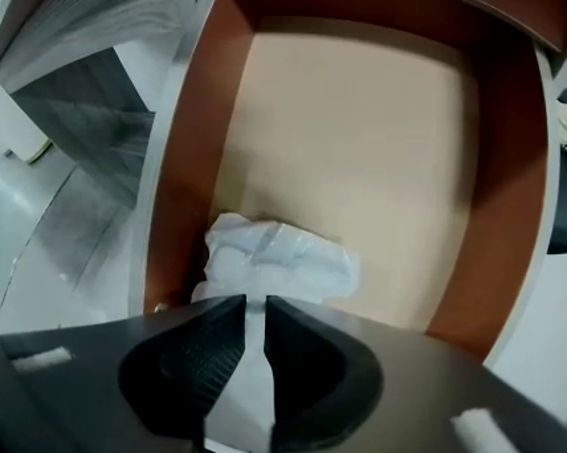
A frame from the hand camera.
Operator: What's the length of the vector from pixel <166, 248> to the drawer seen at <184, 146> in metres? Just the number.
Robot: 0.055
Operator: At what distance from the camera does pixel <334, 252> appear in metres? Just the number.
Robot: 0.121
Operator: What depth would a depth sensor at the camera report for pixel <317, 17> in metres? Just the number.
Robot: 0.100
